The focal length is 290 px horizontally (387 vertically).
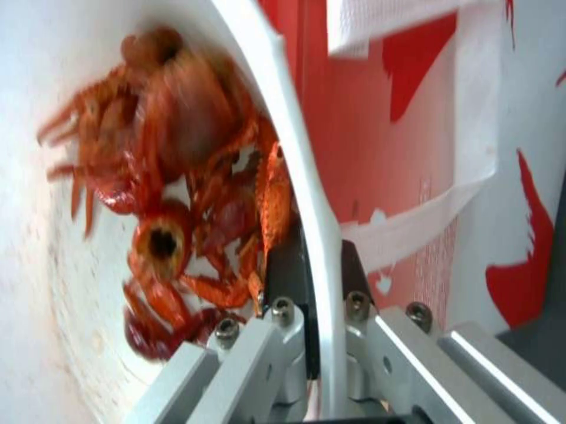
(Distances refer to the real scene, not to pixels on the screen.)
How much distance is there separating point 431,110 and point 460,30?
0.043 metres

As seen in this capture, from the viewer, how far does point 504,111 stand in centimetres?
22.5

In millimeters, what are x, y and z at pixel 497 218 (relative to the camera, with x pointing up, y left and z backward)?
(-3, -193, -255)

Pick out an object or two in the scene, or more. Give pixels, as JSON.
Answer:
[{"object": "shrimp", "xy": [177, 176]}, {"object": "takeout bag", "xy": [377, 146]}]

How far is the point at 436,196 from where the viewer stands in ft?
0.745

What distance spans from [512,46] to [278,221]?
21.6 centimetres

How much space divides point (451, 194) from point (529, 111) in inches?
3.28

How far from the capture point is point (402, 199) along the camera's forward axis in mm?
217

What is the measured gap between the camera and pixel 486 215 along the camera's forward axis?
25.0cm

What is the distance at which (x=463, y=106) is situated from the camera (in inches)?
8.36

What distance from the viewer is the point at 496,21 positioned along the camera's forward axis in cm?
20.2

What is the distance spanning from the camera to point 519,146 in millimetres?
241

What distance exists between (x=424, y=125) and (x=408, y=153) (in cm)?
1.8

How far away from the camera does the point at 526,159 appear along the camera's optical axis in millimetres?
247

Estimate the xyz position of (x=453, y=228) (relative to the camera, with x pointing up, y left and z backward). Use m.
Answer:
(-0.010, -0.145, -0.242)
